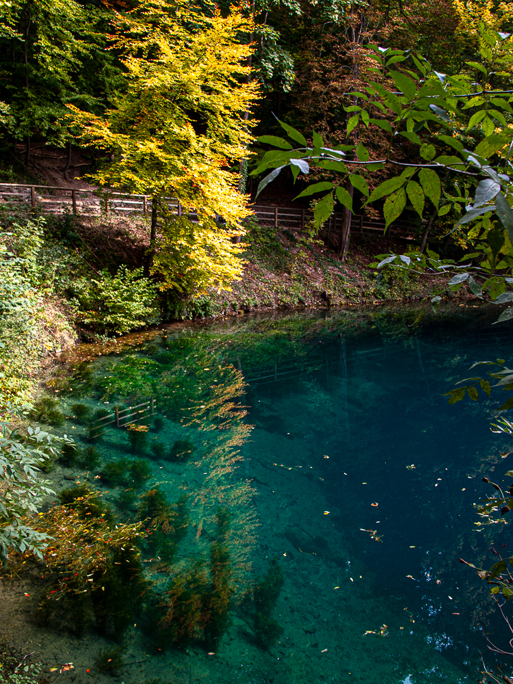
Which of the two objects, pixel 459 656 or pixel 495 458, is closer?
pixel 459 656

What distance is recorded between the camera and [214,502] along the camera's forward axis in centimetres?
550

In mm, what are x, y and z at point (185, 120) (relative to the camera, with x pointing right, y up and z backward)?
(-1845, 5728, -10914)

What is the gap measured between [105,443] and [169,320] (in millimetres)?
7086

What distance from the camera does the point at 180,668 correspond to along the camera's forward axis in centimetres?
338

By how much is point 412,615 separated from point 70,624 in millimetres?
3123

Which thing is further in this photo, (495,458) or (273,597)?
(495,458)

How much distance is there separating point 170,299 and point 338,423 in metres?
7.28

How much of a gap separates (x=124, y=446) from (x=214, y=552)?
2588 mm

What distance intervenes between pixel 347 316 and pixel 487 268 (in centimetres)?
1582

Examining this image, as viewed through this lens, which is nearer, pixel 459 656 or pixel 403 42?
pixel 459 656

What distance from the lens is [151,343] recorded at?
11.1m

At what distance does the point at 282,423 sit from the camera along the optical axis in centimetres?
793

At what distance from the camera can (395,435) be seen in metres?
7.83

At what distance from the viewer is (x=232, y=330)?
531 inches

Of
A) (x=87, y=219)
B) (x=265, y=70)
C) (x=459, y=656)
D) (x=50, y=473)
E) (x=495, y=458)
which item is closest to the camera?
(x=459, y=656)

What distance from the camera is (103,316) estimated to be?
35.4ft

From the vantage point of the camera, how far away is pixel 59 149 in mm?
20312

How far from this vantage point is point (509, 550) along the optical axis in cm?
492

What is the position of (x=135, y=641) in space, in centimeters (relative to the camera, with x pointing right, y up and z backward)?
(-101, -252, -355)

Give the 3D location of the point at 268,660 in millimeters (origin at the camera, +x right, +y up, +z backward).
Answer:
(100, -2669, -3545)

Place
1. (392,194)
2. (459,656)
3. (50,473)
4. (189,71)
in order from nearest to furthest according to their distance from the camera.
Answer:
(392,194), (459,656), (50,473), (189,71)

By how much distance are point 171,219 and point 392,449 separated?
28.9 feet
